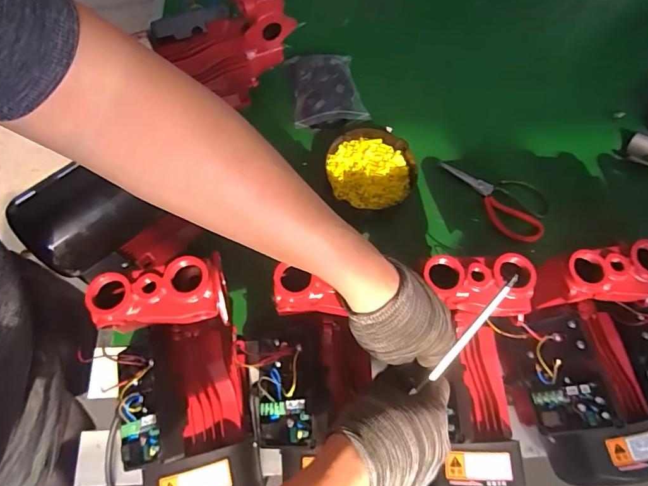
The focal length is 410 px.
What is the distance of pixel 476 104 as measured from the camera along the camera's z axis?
868 mm

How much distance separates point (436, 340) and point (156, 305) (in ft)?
0.854

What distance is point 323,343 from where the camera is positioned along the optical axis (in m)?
0.467

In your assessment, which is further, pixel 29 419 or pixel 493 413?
pixel 493 413

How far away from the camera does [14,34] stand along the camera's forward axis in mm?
211

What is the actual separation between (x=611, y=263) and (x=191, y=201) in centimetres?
42.3

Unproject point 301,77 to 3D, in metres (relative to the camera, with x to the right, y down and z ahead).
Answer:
(-0.038, -0.287, 0.699)

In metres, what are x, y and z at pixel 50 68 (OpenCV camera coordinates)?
(-0.156, -0.100, 0.231)

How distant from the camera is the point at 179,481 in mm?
413

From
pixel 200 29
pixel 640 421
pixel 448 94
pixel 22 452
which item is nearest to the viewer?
pixel 22 452

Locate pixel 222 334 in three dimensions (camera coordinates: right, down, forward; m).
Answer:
(-0.119, 0.106, 0.490)

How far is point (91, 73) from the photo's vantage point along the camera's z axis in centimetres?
24.9

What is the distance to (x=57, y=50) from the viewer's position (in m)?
0.230

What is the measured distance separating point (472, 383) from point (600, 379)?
13.4cm

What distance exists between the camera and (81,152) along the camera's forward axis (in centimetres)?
27.2

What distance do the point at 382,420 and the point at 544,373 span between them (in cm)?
25.3

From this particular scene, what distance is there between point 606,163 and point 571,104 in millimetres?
189

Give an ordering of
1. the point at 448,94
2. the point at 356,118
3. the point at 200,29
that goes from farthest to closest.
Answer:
1. the point at 448,94
2. the point at 356,118
3. the point at 200,29

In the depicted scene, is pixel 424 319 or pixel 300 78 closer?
pixel 424 319

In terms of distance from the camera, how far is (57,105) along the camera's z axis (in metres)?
0.248

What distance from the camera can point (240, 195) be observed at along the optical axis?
0.290 meters

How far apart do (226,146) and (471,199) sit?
49.4 centimetres

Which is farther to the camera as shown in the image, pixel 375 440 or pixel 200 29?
pixel 200 29
